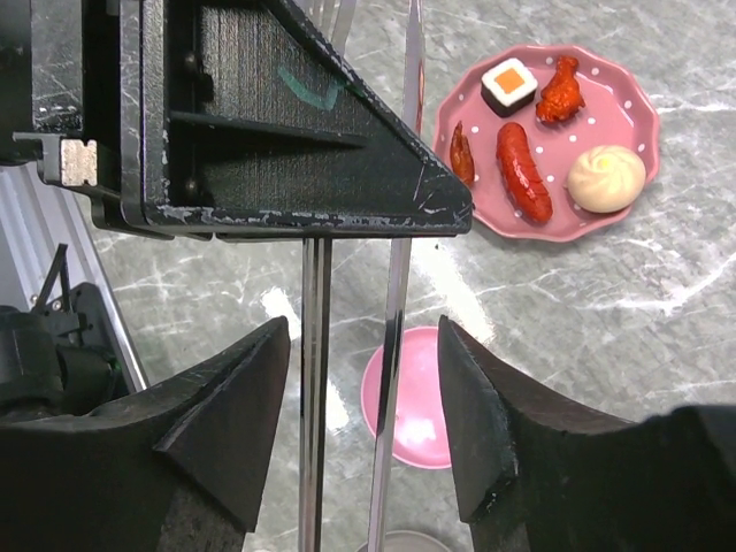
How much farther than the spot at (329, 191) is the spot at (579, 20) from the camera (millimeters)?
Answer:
334 mm.
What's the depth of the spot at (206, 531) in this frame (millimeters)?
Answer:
82 mm.
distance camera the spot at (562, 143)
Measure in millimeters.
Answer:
414 mm.
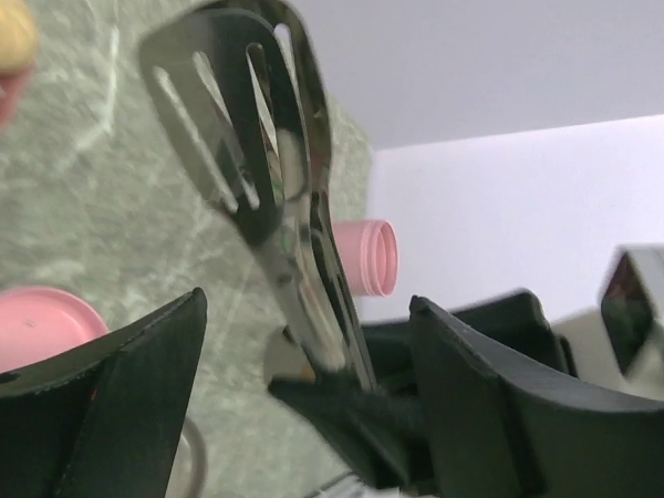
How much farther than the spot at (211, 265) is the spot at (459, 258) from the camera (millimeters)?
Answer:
397 mm.
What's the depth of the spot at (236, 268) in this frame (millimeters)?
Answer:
550 mm.
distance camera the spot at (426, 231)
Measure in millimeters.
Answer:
949 mm.
